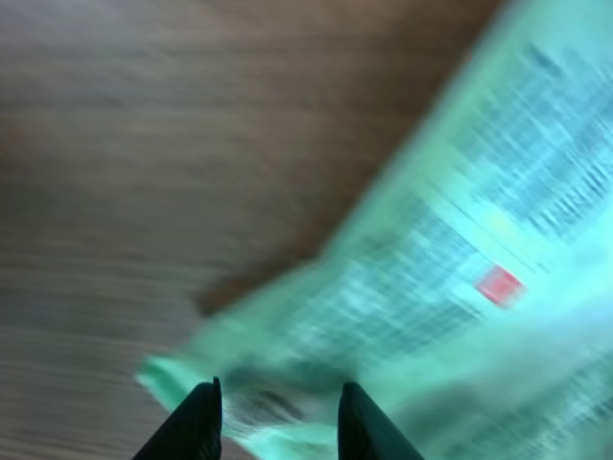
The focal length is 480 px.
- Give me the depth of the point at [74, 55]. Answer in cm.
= 10.7
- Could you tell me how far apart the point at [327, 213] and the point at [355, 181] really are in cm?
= 1.0
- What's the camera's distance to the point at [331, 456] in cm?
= 11.2
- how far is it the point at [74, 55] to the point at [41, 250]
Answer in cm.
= 5.5
